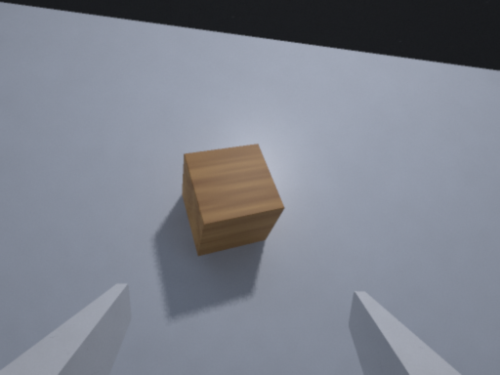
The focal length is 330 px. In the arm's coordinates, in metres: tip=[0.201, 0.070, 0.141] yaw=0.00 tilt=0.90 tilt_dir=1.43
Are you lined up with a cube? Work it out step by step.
Cube: at (229, 197)
Spot straight below the gripper: (219, 332)
Gap right in the picture ≈ -0.004 m
Gap up in the picture ≈ 0.058 m
Picture right, in the arm's axes = (cos(yaw), sin(yaw)) = (cos(0.00), sin(0.00)) = (1.000, 0.000)
Picture up, in the arm's axes = (-sin(yaw), cos(yaw)) = (0.000, 1.000)
Move = gap right * picture right + gap up * picture up = -0.004 * (1.000, 0.000) + 0.058 * (0.000, 1.000) = (-0.004, 0.058) m
Goal = tip + move = (0.201, 0.070) + (-0.004, 0.058) = (0.197, 0.128) m
Length of the move = sqrt((-0.004)^2 + 0.058^2) = 0.058 m
Lined up (within 0.02 m)? 0.058 >= 0.02, so no
